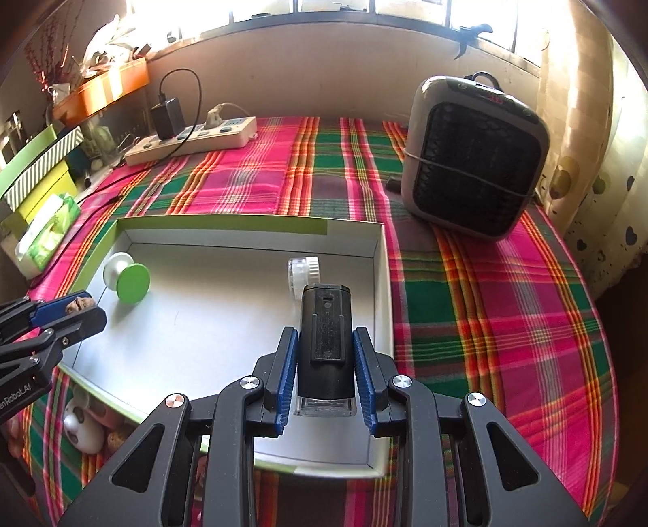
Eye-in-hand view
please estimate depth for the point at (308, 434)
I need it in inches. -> 4.5 in
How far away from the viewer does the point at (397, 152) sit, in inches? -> 12.0 in
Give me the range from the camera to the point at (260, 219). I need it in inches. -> 6.6 in
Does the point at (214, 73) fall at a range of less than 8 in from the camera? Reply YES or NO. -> NO
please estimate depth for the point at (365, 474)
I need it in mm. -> 75 mm
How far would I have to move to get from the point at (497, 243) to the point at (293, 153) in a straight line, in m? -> 0.263 m
